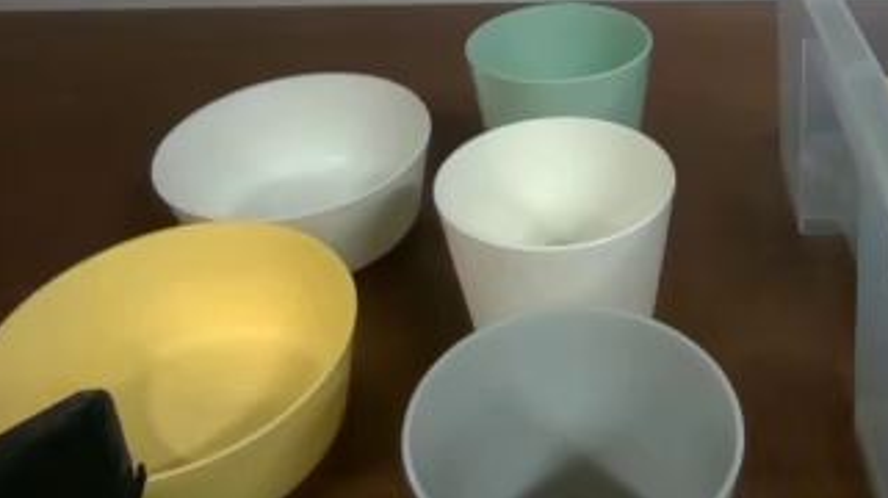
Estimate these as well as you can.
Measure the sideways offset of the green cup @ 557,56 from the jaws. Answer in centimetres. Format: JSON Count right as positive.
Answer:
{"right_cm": -0.7}
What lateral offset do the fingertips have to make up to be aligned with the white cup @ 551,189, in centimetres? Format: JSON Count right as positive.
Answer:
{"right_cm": -0.7}
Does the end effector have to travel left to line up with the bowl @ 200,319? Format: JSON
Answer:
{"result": true}
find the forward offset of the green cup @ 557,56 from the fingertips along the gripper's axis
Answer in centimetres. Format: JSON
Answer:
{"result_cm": 31.0}
